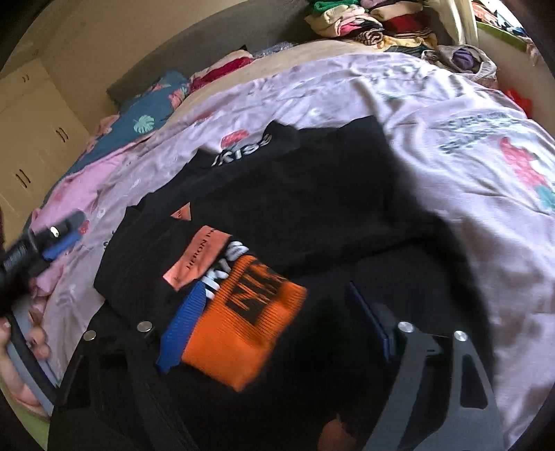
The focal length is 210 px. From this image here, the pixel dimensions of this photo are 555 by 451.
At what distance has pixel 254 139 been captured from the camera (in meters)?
0.31

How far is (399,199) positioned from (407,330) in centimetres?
10.9

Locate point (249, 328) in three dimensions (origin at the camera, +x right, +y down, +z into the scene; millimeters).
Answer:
(-16, 62, 121)

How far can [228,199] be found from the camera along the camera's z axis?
0.23m

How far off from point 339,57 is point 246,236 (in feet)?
1.99

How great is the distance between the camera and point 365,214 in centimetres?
15.6

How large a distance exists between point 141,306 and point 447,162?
347 millimetres

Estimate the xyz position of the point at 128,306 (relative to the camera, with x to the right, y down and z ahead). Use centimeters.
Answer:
(-16.3, 8.7, 18.3)

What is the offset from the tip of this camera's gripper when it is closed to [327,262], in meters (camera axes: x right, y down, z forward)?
(0.036, -0.012, 0.017)

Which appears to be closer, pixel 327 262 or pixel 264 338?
pixel 264 338

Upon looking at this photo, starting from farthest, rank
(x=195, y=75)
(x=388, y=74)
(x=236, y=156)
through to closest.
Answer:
(x=195, y=75)
(x=388, y=74)
(x=236, y=156)

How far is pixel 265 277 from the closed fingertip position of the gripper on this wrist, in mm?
14

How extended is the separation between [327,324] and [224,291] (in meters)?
0.07

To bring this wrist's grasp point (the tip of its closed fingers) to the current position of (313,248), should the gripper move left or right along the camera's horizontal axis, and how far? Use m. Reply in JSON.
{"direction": "right", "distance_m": 0.027}

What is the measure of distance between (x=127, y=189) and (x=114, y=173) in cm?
25.1

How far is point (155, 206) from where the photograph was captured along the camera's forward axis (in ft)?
0.95

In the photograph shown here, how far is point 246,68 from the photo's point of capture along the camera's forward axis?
103.7cm

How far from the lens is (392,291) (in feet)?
0.37

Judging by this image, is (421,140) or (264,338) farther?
(421,140)

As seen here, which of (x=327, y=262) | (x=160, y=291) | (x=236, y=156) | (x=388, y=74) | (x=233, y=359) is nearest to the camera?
(x=233, y=359)

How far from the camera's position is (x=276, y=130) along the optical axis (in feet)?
0.90

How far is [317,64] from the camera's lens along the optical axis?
45.5cm

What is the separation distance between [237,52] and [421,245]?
1901 mm

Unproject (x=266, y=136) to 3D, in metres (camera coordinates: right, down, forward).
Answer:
(-0.013, -0.128, 0.281)

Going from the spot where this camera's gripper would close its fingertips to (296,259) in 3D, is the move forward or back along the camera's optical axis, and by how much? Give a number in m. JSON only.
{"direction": "forward", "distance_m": 0.028}

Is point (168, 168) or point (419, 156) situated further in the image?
point (168, 168)

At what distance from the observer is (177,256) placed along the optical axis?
0.19m
